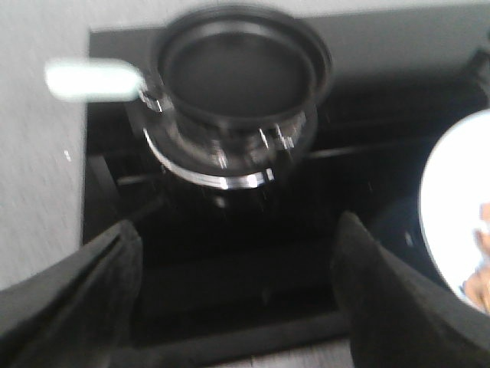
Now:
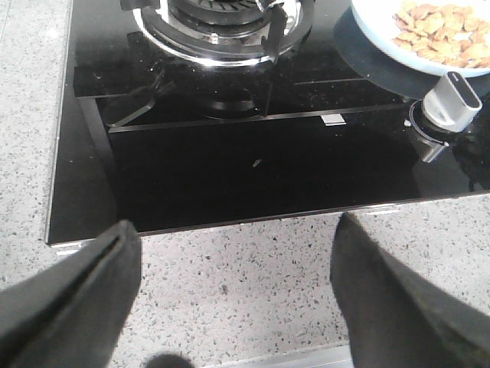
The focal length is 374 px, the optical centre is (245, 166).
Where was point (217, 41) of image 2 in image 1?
[225, 165]
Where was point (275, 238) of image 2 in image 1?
out of view
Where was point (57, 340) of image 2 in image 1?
on the gripper
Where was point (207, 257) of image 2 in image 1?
out of view
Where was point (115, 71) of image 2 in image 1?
[130, 202]
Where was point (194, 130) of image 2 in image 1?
[207, 267]
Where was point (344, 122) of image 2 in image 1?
hidden
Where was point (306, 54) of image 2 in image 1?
[310, 168]
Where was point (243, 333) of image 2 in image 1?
out of view
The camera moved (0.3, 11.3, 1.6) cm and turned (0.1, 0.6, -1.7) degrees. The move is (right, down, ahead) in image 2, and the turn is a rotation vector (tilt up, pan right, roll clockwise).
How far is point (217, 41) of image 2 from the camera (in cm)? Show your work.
Match in image 1: (225, 165)
Lens distortion: small
Without the rotation = (225, 165) rotated by (-0.1, -0.6, 1.7) degrees = (221, 165)
Parallax in y = 165 - 41 = 124 px
Pixels from centre = 165 - 166 = -1 px
Depth = (focal length × move down - pixels from centre × move ahead) / parallax = (374 × 11.3 - (-1) × 1.6) / 124 = (4226.2 - (-1.6)) / 124 = 4227.8 / 124 = 34.1 cm
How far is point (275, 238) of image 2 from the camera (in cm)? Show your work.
Match in image 1: out of view, so can't triangulate
Estimated depth ≈ 25.8 cm
